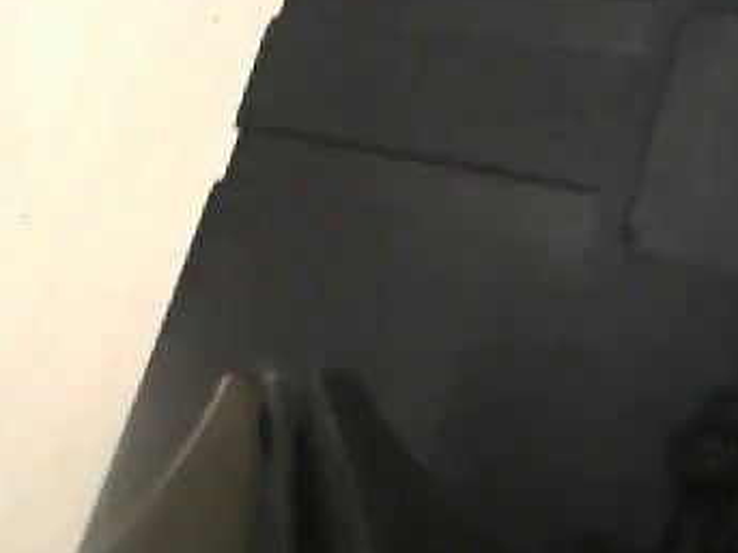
**Estimate depth: the surface at column 171, row 130. Tell me briefly.**
It's 30.5 cm away.

**Depth estimate for the surface at column 356, row 422, please. Tell me briefly.**
About 10.3 cm.

**Depth difference? the surface at column 9, row 209 vs. the surface at column 158, row 519. Tell me briefly.**
Approximately 23.9 cm.

**What distance is the surface at column 160, row 115 from the camera at? Tell me briefly.**
30.8 cm.

**Can you tell how far the surface at column 61, row 106 is from the camera? Tell me briefly.**
32.5 cm from the camera.

**Camera distance of the surface at column 18, row 52? Tell me briefly.**
About 33.8 cm.

